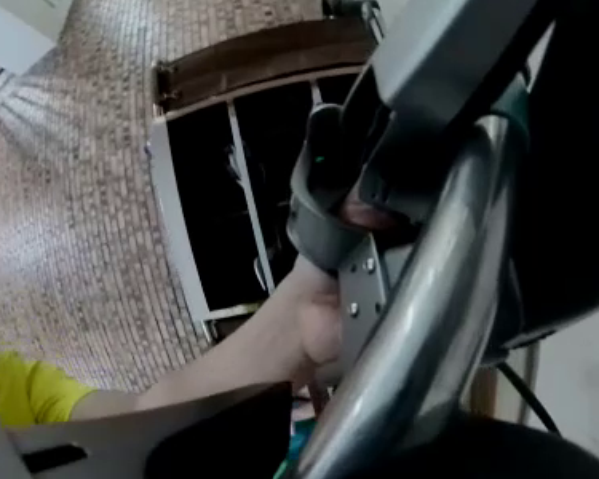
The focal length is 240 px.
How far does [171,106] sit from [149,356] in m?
1.31

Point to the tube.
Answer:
(416, 337)

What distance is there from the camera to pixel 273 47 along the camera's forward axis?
0.67m

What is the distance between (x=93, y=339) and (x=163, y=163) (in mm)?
1316

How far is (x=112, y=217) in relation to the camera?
1128mm

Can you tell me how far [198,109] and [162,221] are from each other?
654mm

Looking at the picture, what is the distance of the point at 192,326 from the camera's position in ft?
3.87

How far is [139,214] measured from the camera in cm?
112.7

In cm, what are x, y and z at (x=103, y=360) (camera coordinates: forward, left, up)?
(120.9, 128.5, -74.1)

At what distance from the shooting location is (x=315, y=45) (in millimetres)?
663

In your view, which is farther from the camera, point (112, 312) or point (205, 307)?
point (112, 312)

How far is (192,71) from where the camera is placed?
2.250 feet

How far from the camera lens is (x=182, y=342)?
1187 millimetres

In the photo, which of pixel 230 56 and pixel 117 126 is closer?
pixel 230 56

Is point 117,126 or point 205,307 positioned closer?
point 205,307

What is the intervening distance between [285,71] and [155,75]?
43.7 centimetres

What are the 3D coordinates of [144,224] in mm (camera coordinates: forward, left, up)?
(1132, 790, 90)

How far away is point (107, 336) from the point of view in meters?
1.19
